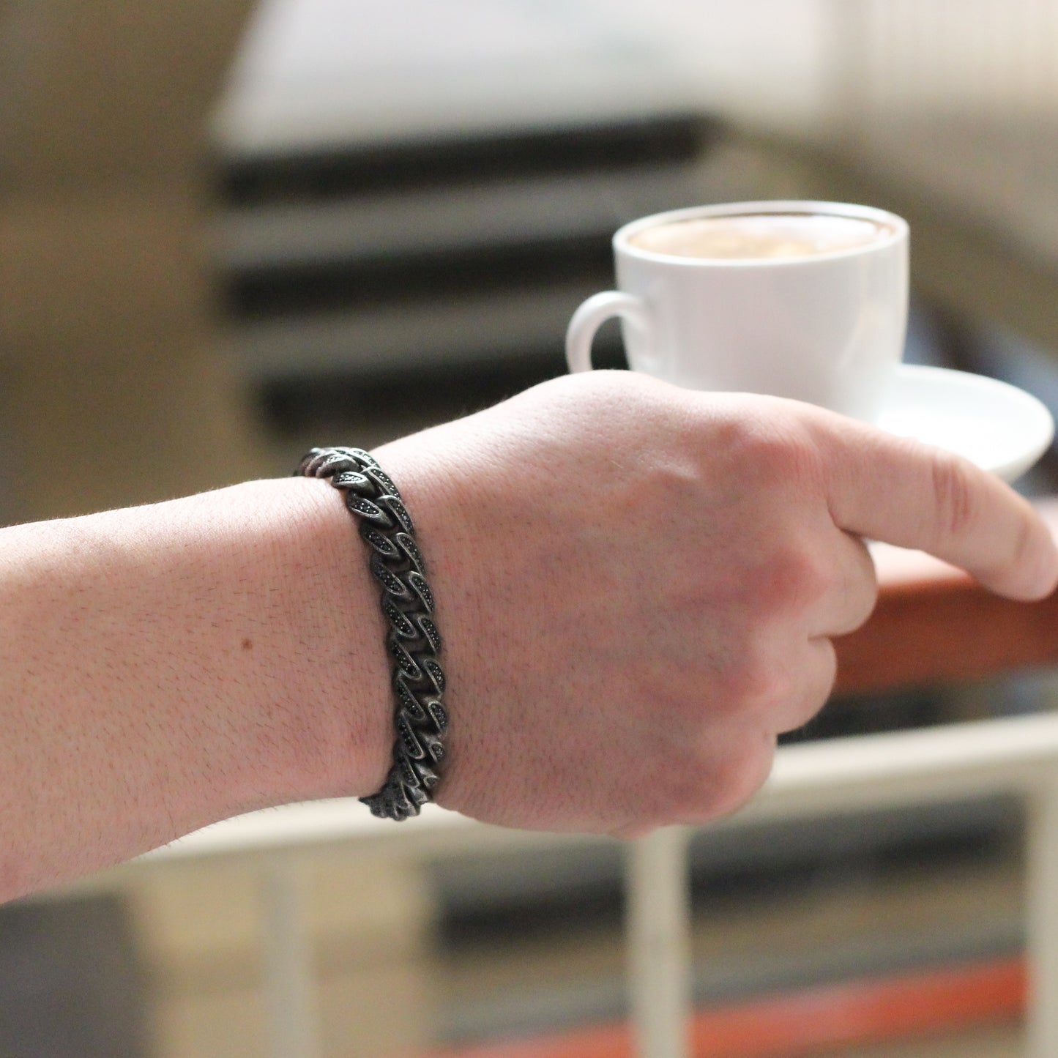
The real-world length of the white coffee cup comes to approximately 0.09 m.
